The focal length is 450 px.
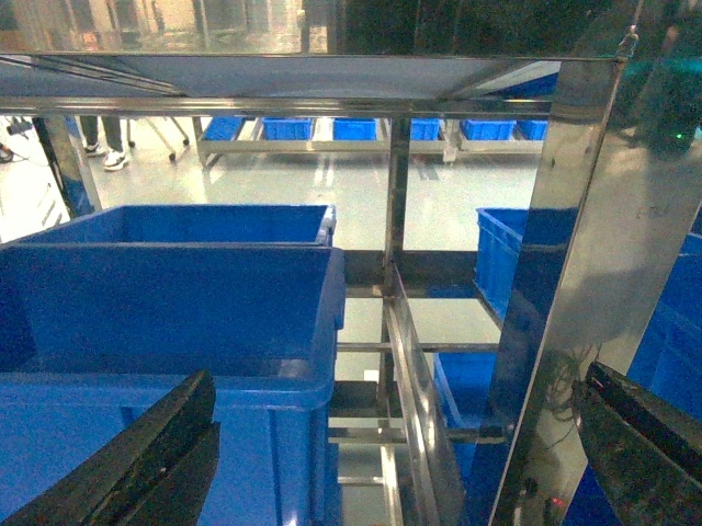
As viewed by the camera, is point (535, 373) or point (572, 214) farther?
point (535, 373)

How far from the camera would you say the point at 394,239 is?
95.1 centimetres

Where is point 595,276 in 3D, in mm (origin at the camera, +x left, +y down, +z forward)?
(-80, 1, 153)

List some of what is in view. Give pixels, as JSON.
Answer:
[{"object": "blue crate", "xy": [177, 318]}]

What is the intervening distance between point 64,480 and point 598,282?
6.12 inches

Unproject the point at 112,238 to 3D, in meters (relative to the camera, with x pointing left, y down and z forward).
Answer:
(0.491, -0.070, 0.868)

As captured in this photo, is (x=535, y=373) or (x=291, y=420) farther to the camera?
(x=291, y=420)

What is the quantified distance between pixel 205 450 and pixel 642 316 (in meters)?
0.140

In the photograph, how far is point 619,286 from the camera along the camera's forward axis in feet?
0.491

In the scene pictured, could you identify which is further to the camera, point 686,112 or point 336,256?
point 336,256

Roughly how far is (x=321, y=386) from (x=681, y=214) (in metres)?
0.220

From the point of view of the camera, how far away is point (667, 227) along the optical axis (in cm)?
14.0

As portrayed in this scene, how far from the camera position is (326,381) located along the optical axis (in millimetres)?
299

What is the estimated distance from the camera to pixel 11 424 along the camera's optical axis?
0.295 m

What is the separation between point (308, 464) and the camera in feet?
1.055

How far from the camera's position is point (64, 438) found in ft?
0.983

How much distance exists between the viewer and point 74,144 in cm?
84.7

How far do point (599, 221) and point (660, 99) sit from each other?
1.55 inches
